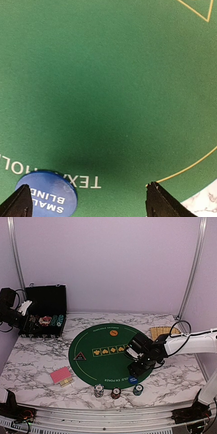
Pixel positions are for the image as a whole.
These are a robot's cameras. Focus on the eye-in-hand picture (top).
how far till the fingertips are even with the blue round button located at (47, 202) The forward offset of the blue round button located at (47, 202) from the gripper's fingertips along the approach axis is 1.1 cm.
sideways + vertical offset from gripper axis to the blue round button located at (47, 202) Centering the claw on the blue round button located at (47, 202) means moving it 3.2 cm to the left and 2.8 cm down.
